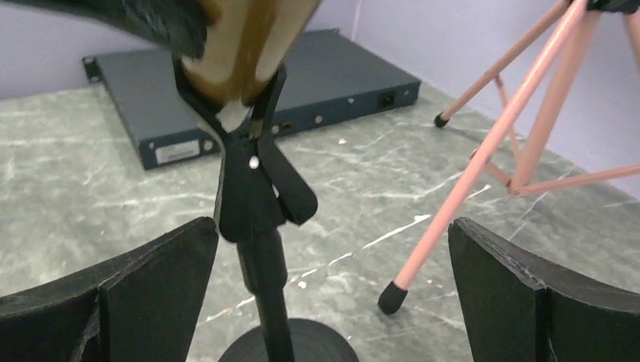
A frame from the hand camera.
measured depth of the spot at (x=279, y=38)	104 mm
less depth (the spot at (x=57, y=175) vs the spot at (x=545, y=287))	The spot at (x=545, y=287)
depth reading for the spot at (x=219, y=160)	537 mm
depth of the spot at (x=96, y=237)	421 mm
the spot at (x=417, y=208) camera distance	481 mm
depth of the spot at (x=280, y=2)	84 mm
